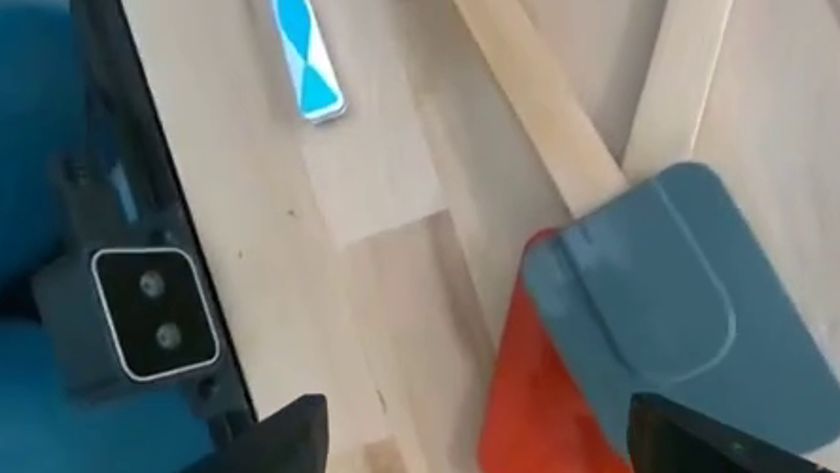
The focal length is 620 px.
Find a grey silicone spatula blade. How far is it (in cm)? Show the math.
Location: (665, 303)
Edge pixels: (586, 397), (782, 286)
Span in the image = √((782 − 586)² + (397 − 286)²) = 225 px
Physical span ≈ 6.1 cm
Distance = focal length × physical span / span in the image = 620 × 6.1 / 225 = 16.8 cm
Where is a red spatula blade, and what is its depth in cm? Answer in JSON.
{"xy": [545, 458], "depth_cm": 19.3}
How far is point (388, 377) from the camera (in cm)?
21.7
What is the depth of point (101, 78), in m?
0.237
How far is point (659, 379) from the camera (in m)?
0.171
